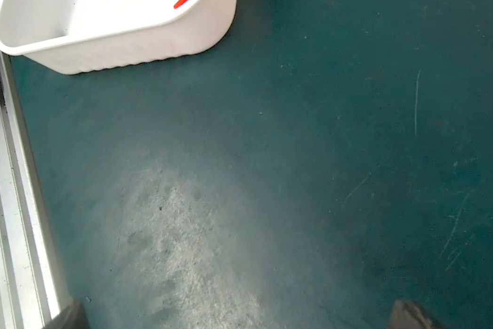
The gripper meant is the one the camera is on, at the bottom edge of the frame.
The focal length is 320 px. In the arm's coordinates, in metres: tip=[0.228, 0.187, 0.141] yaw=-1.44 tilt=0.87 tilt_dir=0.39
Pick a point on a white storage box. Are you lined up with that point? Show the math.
White storage box: pixel (83, 15)
Where the gripper would land if lowered straight down: (293, 299)
Error right in the picture ~ -0.234 m
Error up in the picture ~ 0.286 m
Picture right, in the arm's axes = (cos(yaw), sin(yaw)) = (cos(-1.44), sin(-1.44)) = (0.130, -0.991)
Picture up, in the arm's axes = (-sin(yaw), cos(yaw)) = (0.991, 0.130)
Move = error right * picture right + error up * picture up = -0.234 * (0.130, -0.991) + 0.286 * (0.991, 0.130) = (0.253, 0.269) m
Goal = tip + move = (0.228, 0.187) + (0.253, 0.269) = (0.481, 0.456) m
Distance to move = sqrt(0.253**2 + 0.269**2) = 0.369 m
Lined up (within 0.02 m)? 0.369 >= 0.02, so no
